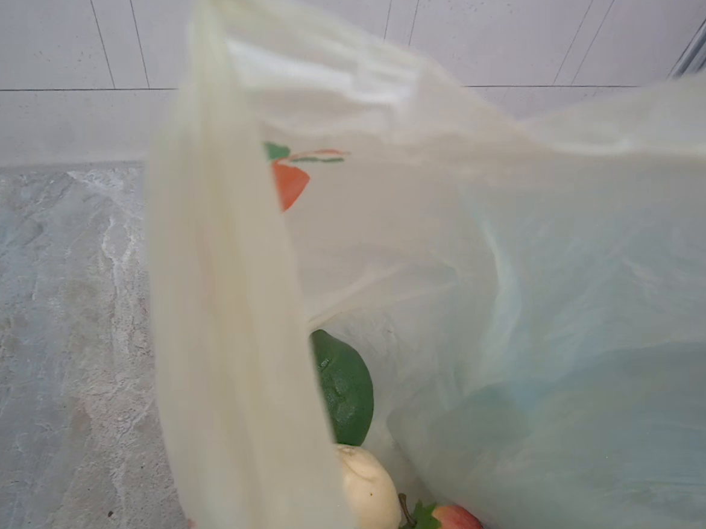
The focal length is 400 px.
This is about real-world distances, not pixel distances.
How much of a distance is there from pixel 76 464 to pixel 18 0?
43.6cm

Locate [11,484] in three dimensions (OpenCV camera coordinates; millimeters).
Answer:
(-227, 137, 253)

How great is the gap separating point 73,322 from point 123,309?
0.129ft

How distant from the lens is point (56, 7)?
17.25 inches

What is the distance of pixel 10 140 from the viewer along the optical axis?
477mm

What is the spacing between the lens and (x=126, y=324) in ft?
1.127

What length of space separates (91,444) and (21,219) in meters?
0.254

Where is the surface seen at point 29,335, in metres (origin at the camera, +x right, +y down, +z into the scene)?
(-0.266, 0.055, 0.324)

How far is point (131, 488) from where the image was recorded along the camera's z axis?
26.2 centimetres

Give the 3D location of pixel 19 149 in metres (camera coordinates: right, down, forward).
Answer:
(-0.390, -0.125, 0.481)

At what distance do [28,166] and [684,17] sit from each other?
3.001ft

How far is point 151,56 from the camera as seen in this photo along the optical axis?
0.486 meters

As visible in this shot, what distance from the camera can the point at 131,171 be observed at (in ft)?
1.554

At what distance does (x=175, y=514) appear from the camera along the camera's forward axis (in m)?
0.255

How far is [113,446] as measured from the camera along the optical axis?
0.278m

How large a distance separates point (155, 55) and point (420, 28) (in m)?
0.327

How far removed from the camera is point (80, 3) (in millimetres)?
442
